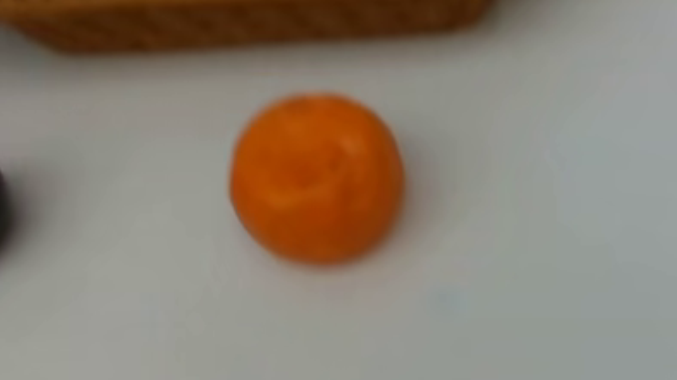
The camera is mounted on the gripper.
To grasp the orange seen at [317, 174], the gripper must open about 6.8 cm.
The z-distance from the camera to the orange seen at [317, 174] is 40.8 cm.
